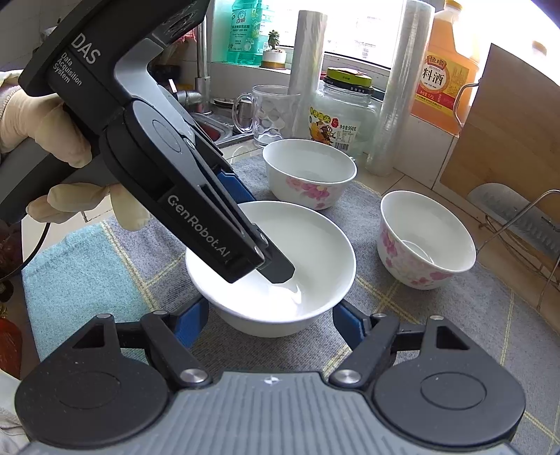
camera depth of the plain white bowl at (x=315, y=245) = 0.180 m
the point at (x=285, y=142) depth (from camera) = 0.312 m
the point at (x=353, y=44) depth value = 0.469 m
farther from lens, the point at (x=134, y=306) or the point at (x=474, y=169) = the point at (x=474, y=169)
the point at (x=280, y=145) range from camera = 0.308 m
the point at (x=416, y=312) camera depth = 0.205 m
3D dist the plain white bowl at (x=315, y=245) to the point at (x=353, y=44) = 0.577 m
